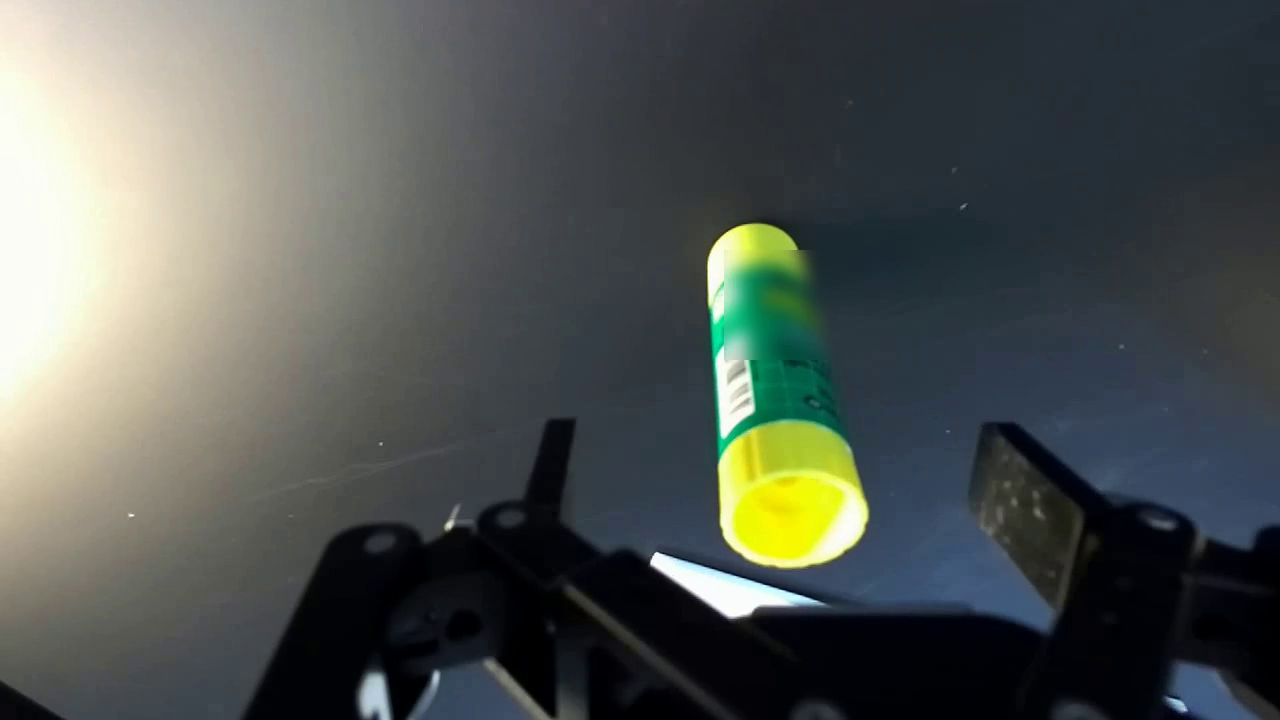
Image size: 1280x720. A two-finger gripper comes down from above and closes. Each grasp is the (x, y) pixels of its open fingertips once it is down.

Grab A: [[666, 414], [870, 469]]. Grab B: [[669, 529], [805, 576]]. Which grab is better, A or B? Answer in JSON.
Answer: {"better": "A", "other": "misses"}

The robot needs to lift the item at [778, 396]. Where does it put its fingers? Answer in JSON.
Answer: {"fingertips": [[673, 440], [891, 413]]}

